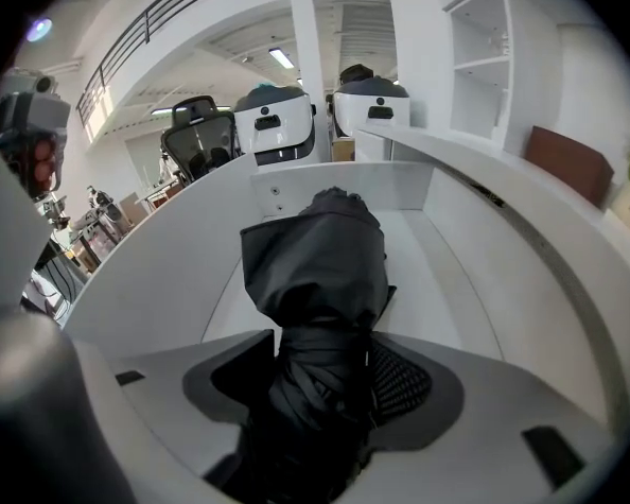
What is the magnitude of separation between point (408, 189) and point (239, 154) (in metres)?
1.28

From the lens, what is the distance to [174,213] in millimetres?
113

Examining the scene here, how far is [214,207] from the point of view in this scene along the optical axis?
165 mm

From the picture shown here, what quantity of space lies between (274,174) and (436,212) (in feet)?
0.84

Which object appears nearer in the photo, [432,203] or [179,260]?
[179,260]

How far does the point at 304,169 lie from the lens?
22.6 cm

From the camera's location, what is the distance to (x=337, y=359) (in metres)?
0.08

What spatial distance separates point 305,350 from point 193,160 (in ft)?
4.28

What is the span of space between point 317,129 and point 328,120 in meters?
0.24

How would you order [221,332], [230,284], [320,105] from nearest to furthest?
1. [221,332]
2. [230,284]
3. [320,105]

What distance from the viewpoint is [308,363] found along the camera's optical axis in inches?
3.18

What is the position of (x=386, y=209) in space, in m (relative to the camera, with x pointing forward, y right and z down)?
(0.252, 0.121, -0.072)

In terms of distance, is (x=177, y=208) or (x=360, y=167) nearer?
(x=177, y=208)

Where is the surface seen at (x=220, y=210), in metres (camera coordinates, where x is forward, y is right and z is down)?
(0.174, -0.115, -0.050)

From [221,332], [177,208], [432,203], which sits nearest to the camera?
[177,208]

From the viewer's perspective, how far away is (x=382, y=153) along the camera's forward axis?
22.3 cm

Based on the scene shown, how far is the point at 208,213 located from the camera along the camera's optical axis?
0.16m

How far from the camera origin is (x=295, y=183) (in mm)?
240

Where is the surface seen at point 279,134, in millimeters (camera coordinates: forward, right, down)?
(888, -235, -763)

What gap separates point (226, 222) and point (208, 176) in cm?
5.9

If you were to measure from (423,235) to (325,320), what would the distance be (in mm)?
203

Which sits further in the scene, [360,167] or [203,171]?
[203,171]

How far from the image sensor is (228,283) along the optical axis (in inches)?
7.22
